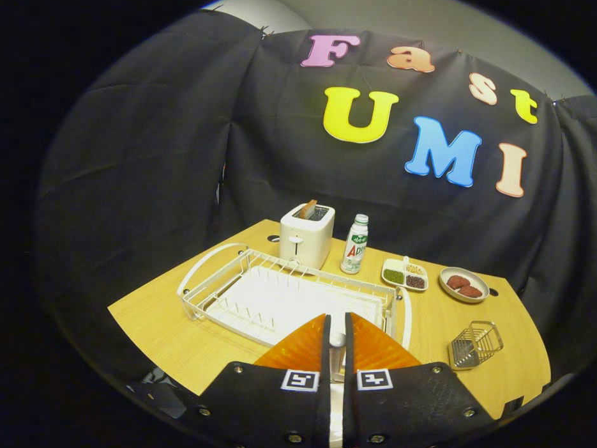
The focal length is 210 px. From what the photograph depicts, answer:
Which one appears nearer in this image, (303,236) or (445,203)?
(303,236)

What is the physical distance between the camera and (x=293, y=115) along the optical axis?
0.82 meters

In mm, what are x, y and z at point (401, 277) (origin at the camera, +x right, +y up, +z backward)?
(313, -190, -567)

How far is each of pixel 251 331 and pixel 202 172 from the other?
78.1 centimetres

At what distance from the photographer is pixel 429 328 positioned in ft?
1.17

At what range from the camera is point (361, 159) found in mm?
818

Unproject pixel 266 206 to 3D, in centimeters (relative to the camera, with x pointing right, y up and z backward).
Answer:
(-15.2, 9.6, -97.8)

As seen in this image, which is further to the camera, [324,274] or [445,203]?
[445,203]

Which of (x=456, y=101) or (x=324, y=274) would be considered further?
(x=456, y=101)

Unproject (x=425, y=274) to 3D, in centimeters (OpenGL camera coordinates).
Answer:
(41.8, -19.4, -58.6)

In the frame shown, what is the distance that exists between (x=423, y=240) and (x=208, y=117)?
116.3 centimetres

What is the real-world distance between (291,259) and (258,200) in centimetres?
51.0

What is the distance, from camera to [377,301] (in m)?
0.46

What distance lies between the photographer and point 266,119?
0.85 m

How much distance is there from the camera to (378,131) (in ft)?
2.49

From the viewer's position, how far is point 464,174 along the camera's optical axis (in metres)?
0.68

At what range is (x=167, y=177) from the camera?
70.8 cm

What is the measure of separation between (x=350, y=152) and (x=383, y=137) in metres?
0.16

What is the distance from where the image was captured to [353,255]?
1.827 ft

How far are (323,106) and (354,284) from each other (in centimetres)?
81.7

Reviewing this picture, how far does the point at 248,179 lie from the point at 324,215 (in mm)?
500
